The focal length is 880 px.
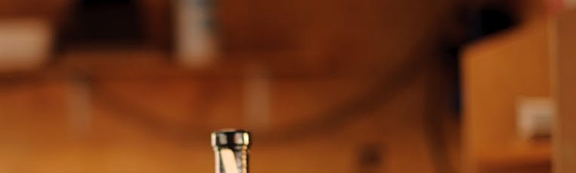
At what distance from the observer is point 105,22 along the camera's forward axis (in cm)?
274

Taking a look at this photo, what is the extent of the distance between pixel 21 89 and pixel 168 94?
1.65 feet

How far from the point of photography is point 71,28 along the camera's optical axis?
2.78 m

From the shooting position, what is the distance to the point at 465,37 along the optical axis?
2999 millimetres

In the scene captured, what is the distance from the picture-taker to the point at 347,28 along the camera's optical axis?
10.1 ft

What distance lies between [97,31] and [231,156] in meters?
1.96

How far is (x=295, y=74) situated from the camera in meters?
3.01

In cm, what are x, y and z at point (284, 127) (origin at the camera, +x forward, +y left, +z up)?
(302, 1, -14)

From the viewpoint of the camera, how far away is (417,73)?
307cm

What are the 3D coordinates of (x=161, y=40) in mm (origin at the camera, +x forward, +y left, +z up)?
(2973, 429, 157)

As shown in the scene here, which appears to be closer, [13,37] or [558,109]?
[558,109]

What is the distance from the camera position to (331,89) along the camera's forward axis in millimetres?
3046

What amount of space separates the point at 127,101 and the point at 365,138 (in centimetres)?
82

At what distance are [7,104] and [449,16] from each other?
60.3 inches

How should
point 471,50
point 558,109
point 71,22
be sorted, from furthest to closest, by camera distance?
point 71,22, point 471,50, point 558,109

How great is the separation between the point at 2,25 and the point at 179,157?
0.75 metres

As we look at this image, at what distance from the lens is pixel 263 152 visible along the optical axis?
3.00 metres

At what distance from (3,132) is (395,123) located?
1335 millimetres

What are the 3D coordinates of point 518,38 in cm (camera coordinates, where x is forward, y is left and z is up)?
(195, -49, 10)

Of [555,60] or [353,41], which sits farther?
[353,41]

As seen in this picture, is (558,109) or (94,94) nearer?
(558,109)

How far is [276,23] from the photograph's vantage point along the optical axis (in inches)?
119

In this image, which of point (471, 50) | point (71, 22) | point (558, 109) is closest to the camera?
point (558, 109)
